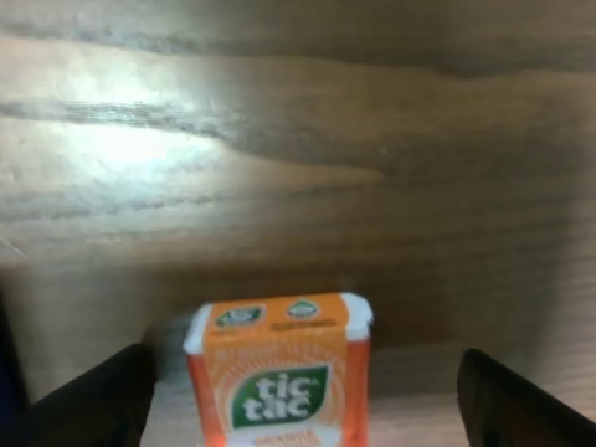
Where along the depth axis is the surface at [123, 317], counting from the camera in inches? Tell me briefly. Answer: 4 in or so.
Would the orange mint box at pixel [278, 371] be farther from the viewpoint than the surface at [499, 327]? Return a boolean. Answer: False
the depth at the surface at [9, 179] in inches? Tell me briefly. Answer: The camera is 3 in from the surface at [9, 179].
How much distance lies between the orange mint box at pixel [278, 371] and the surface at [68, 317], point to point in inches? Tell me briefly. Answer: ~2 in
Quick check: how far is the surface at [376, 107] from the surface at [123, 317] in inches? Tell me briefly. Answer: ~3 in
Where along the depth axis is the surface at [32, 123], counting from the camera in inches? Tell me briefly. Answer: Close to 3 in.
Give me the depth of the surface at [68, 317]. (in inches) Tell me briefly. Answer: About 4 in from the camera.
